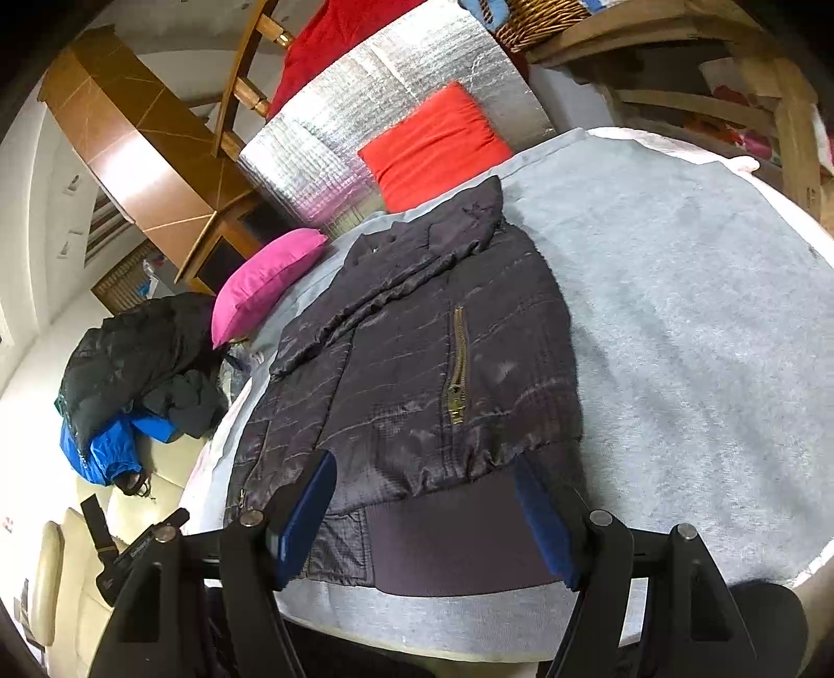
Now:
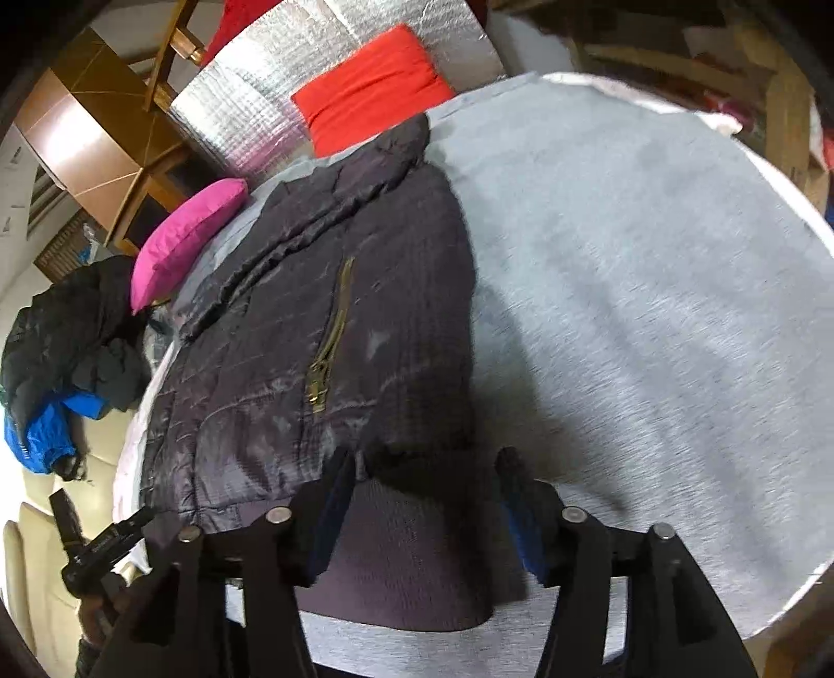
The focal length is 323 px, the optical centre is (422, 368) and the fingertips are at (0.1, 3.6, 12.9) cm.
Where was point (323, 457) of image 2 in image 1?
[468, 455]
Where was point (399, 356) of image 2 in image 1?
[531, 377]
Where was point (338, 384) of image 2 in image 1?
[476, 401]
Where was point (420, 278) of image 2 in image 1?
[532, 323]
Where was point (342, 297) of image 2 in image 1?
[458, 337]
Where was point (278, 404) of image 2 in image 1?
[413, 420]
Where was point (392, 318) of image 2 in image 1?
[515, 353]
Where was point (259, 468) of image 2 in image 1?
[399, 471]
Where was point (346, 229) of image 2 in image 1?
[448, 282]
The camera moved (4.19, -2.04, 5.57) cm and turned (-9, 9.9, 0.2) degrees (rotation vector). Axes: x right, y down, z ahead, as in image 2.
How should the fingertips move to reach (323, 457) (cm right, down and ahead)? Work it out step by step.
Match in image 1: (468, 455)
Lens distortion: too large to triangulate
Depth by eye ~ 14.5 cm
Right of the camera ~ -4.7 cm
Down from the camera ~ 4.2 cm
Offset = (right, down, depth) - fingertips = (-4.7, 4.2, 14.5) - (0.1, 3.6, 12.9) = (-4.8, 0.6, 1.6) cm
Between the fingers? maybe
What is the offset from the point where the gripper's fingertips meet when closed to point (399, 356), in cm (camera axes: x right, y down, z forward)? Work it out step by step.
Match in image 1: (531, 377)
Lens distortion: too large to triangulate
Depth by eye ~ 14.8 cm
Right of the camera = (x - centre x) * depth / focal length = (399 - 422) * 14.8 / 323 = -1.1 cm
Down from the camera = (y - centre y) * depth / focal length = (356 - 368) * 14.8 / 323 = -0.5 cm
Offset = (right, down, depth) - fingertips = (-1.1, -0.5, 14.8) - (0.1, 3.6, 12.9) = (-1.2, -4.1, 1.9) cm
Between the fingers? no
